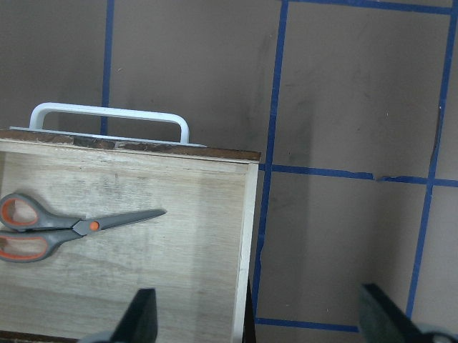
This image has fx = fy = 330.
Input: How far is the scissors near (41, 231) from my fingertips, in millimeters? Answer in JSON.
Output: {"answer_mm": 305}
